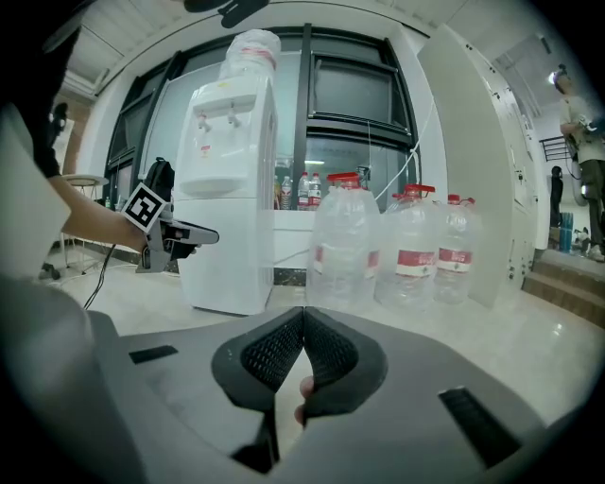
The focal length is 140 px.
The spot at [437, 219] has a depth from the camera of 441 millimeters.
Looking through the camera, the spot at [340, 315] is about 94 millimeters away.
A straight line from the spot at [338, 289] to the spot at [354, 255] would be 127 millimeters long.
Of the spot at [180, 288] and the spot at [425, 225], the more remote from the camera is the spot at [180, 288].
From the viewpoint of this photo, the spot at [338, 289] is 449 millimeters away.
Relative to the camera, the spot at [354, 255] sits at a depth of 419 millimeters.
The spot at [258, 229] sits 418 millimeters from the camera.
